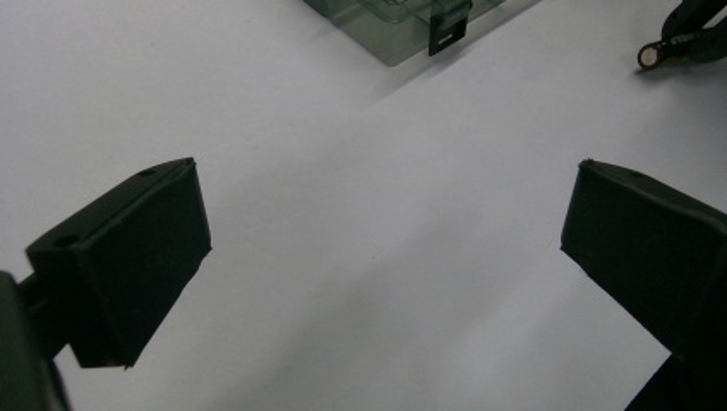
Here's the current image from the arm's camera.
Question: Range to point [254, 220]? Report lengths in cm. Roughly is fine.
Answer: Point [254, 220] sits about 17 centimeters away.

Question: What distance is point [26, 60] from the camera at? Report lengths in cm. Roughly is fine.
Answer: 23 centimeters from the camera.

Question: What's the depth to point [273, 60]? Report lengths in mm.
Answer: Roughly 226 millimeters from the viewpoint.

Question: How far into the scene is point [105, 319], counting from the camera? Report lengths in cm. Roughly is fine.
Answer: Its depth is about 6 centimeters.

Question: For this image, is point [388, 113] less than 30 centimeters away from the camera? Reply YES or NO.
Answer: YES.

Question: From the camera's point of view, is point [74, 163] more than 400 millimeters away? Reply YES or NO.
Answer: NO.

